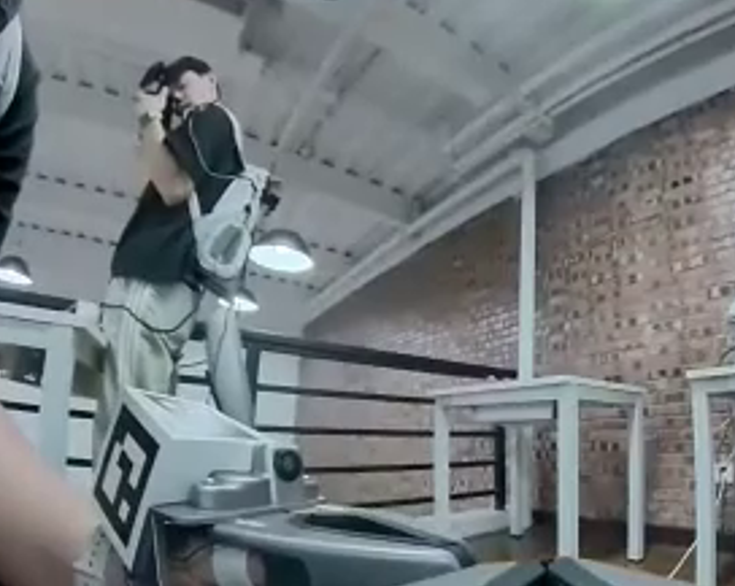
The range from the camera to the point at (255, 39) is 2.53 m.
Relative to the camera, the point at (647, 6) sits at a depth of 1.47 m.
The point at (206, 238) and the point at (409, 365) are 1.18 m apart.
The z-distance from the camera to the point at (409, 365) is 2.08 m.
